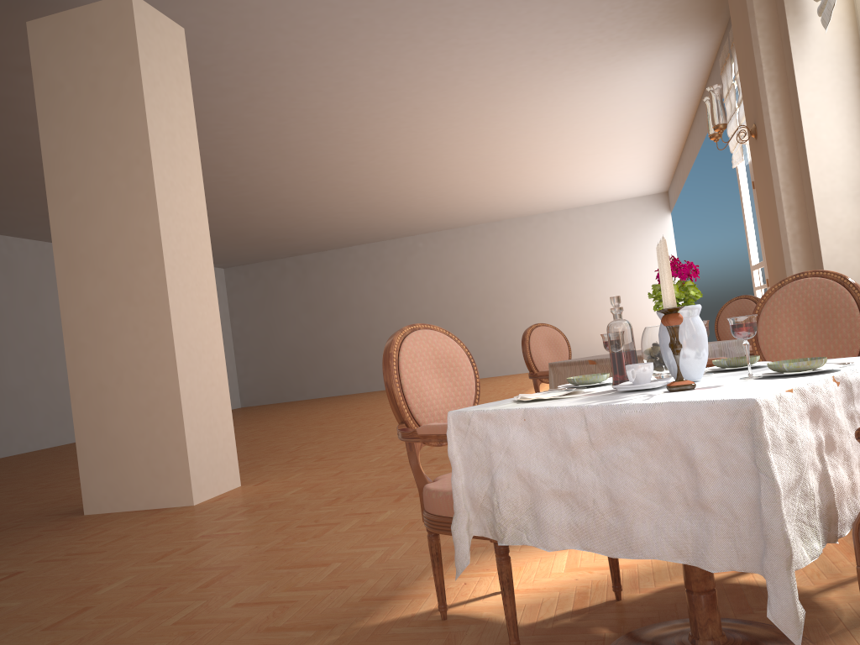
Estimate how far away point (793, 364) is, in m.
1.584
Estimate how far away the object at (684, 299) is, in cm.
175.4
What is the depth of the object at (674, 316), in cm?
158.1
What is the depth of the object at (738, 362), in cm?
195.6
